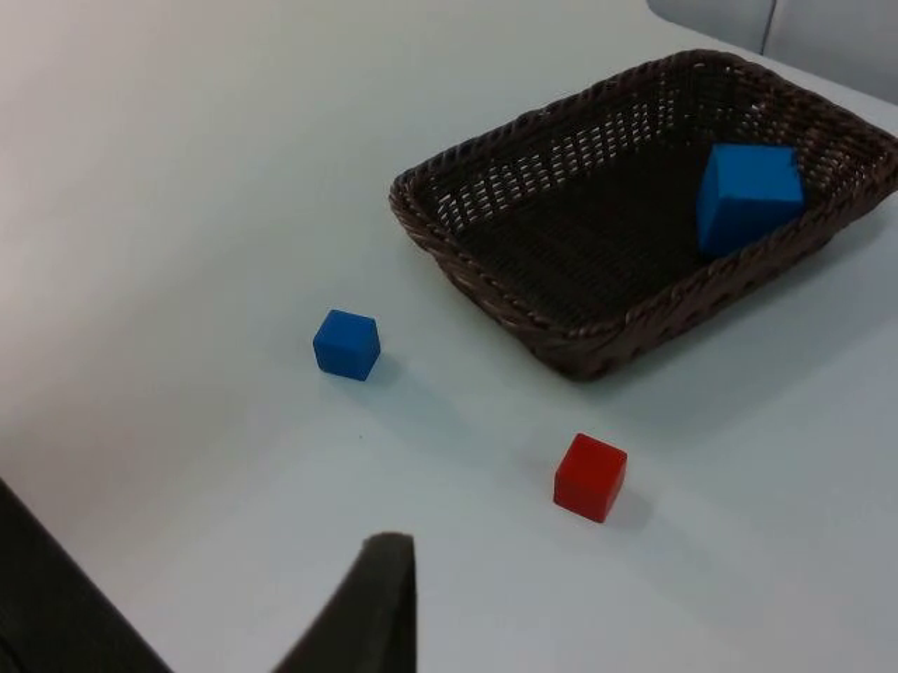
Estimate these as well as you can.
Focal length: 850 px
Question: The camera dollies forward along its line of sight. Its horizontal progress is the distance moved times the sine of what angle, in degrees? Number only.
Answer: 43

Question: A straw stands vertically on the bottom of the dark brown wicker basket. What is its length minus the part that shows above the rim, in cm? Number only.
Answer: 5.4

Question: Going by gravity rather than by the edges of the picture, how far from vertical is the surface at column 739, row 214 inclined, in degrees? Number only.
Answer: 3

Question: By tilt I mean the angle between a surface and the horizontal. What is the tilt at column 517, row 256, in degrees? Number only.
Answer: 1

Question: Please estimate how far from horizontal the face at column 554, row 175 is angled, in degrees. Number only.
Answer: 73

